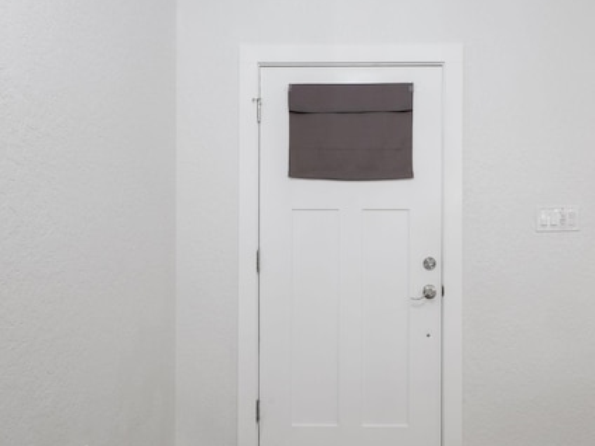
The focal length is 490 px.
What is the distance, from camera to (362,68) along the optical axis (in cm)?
240

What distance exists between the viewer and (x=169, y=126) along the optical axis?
2389 millimetres

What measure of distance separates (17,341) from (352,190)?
1512mm

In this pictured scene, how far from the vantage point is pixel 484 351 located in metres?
2.29

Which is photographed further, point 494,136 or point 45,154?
point 494,136

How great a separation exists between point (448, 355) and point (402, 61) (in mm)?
1450

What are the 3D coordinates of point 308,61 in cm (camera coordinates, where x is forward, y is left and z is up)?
(240, -6, 79)

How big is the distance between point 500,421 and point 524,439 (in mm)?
147

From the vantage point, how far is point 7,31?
53.3 inches

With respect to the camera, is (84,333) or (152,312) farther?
(152,312)

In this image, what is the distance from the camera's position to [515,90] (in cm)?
230

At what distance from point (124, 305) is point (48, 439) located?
55cm

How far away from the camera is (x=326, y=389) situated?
7.83ft

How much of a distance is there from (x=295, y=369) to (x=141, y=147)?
4.09ft

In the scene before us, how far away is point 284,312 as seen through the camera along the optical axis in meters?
2.42

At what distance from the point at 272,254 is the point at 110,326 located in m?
0.84

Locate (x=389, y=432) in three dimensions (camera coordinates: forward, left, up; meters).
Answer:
(2.33, -0.45, -1.03)

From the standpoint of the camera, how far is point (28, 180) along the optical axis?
1424 millimetres

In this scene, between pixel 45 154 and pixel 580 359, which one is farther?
pixel 580 359

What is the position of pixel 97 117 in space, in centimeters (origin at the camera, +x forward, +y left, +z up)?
(177, 68, 36)

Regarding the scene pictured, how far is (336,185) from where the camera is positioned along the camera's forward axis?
94.4 inches
